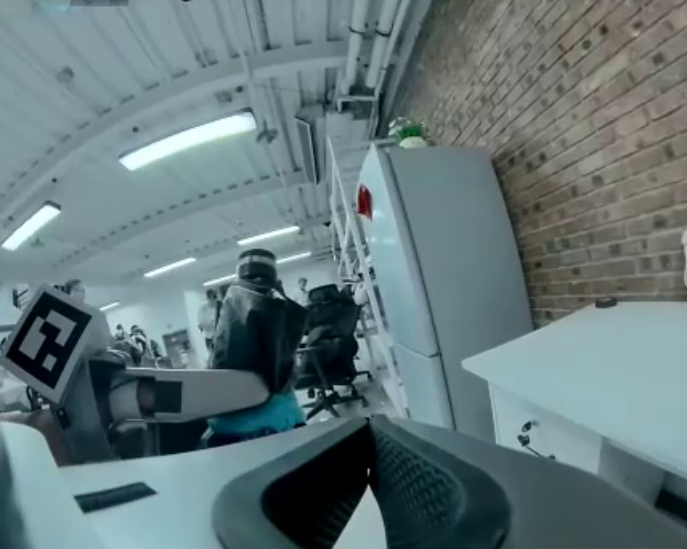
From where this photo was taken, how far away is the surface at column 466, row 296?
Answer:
about 0.85 m
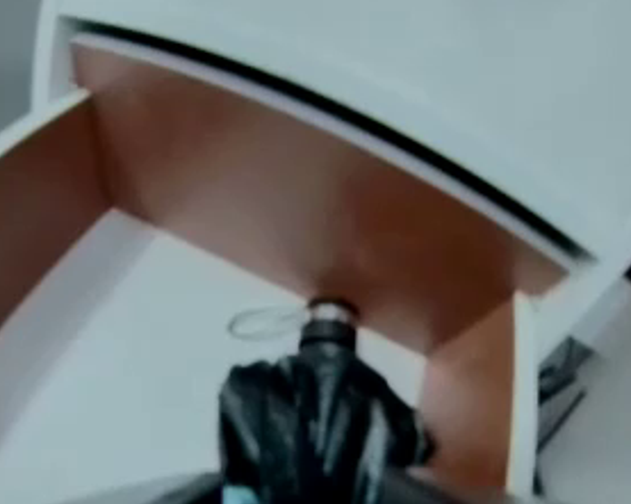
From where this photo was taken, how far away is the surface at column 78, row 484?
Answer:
about 0.13 m
